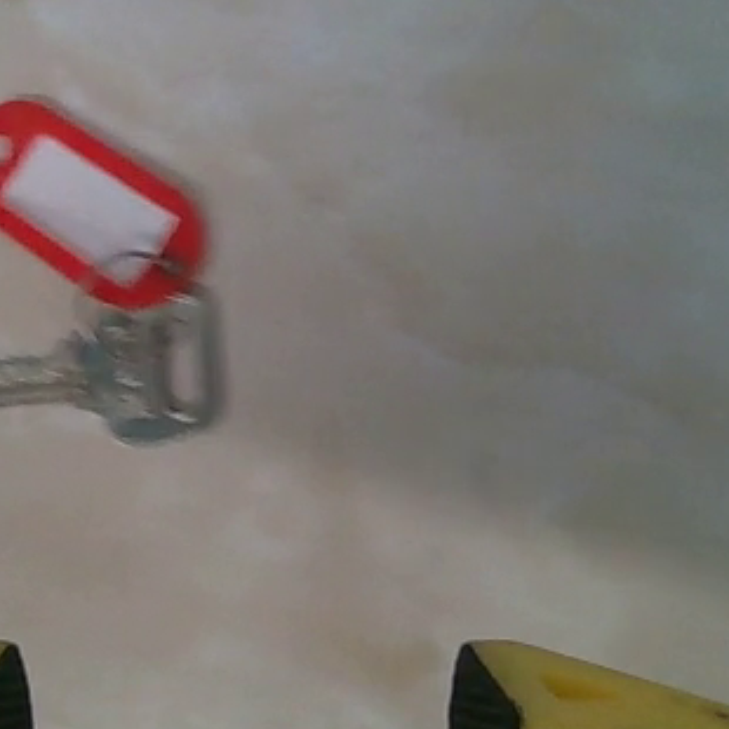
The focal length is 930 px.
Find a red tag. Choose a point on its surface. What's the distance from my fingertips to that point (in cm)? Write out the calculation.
Where the fingertips would meet: pixel (241, 686), depth ≈ 9.3 cm
Red tag: pixel (43, 179), depth ≈ 15.6 cm
Ahead = object depth - fingertip depth = 15.6 - 9.3 = 6.3 cm
Right of the fingertips ≈ -3.3 cm
Down from the fingertips ≈ -6.2 cm
Straight-line distance = √(ahead² + right² + down²) = √(6.3² + (-3.3)² + (-6.2)²) = 9.4 cm
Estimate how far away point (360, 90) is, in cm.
14.3
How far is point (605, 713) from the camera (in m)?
0.073
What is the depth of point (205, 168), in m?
0.150
